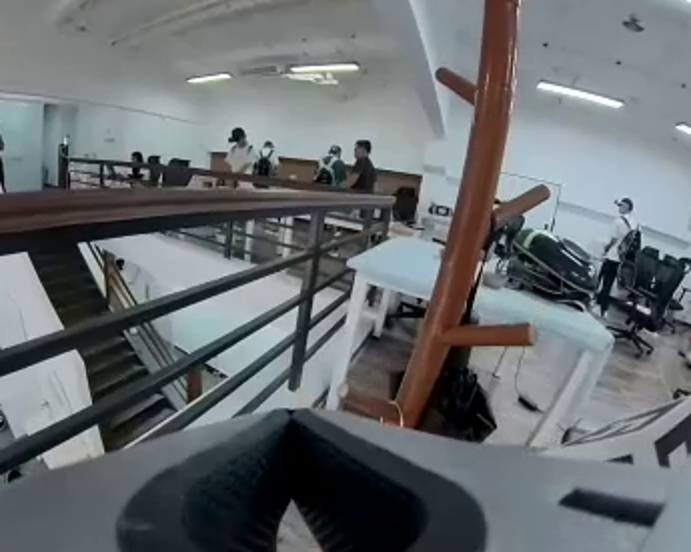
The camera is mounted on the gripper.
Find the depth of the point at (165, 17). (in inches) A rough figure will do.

124 in

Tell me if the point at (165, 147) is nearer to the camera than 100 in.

no

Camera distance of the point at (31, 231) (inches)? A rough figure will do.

10 in

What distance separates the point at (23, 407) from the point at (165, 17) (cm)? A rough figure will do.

573 cm

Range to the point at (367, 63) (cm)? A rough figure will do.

462 cm

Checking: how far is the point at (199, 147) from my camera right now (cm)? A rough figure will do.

545 cm

